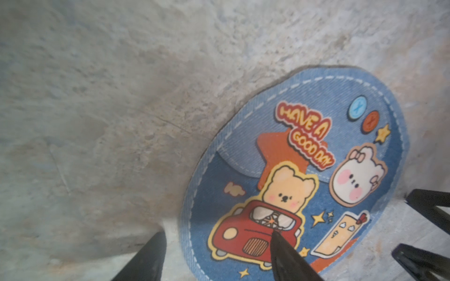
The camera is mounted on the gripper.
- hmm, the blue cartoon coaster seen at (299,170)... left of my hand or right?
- right
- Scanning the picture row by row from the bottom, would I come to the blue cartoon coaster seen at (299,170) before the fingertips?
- no
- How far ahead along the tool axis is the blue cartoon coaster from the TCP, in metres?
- 0.022 m
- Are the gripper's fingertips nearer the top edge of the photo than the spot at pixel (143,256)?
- yes
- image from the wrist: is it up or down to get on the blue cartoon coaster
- up
